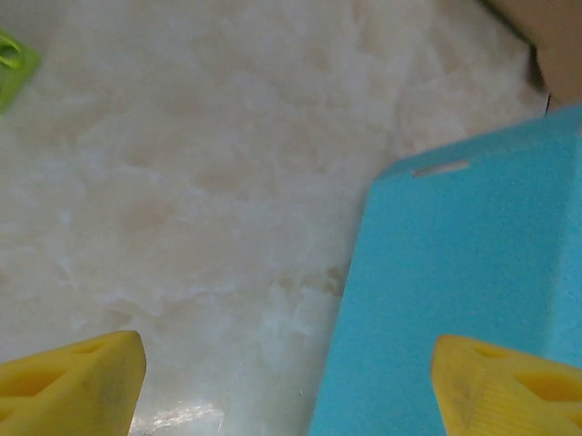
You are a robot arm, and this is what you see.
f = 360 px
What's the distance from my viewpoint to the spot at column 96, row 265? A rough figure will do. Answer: It's about 17 cm away.
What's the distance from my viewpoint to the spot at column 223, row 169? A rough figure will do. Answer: It's about 20 cm away.
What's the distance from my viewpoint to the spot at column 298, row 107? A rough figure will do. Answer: It's about 22 cm away.
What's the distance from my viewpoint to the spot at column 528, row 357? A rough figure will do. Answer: It's about 8 cm away.
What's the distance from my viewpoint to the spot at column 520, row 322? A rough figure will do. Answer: It's about 12 cm away.
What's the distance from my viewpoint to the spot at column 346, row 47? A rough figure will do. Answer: It's about 24 cm away.
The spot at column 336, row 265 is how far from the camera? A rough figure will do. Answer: Somewhere near 24 cm.
